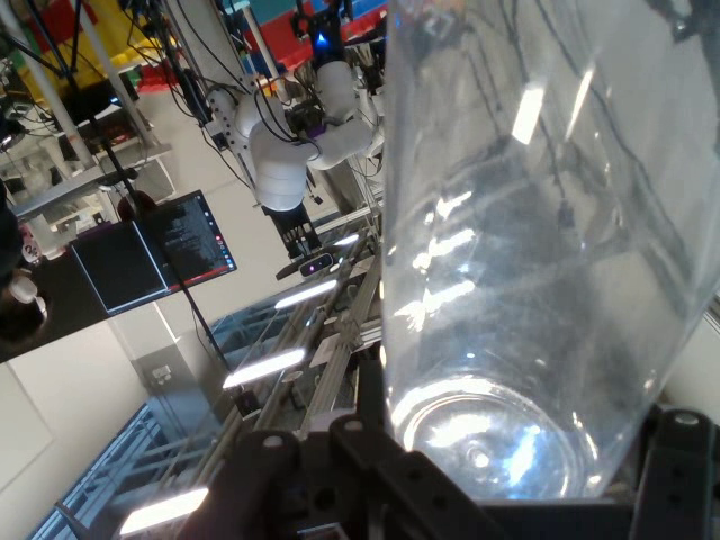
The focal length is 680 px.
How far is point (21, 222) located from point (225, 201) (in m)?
2.71

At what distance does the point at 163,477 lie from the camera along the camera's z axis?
5.51 m

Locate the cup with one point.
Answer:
[529, 259]

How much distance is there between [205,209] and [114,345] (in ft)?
12.30

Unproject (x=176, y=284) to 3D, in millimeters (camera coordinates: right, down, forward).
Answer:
(-703, 49, 2618)

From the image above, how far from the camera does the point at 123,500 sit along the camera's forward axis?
17.092 feet

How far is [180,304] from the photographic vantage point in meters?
5.85

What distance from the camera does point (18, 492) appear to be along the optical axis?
4.02 m

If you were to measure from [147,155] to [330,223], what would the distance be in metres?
3.16

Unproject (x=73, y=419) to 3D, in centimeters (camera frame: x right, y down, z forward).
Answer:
(-201.9, 104.7, 485.5)

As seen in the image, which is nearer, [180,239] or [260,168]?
[260,168]

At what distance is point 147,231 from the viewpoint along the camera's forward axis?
2479 millimetres

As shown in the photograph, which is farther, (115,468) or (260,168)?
(115,468)

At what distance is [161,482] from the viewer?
540.4 cm

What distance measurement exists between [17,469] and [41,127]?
6.622ft

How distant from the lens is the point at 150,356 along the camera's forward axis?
6.04m

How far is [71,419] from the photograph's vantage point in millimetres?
4837

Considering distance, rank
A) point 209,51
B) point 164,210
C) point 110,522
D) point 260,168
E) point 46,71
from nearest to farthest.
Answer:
point 260,168
point 209,51
point 46,71
point 164,210
point 110,522
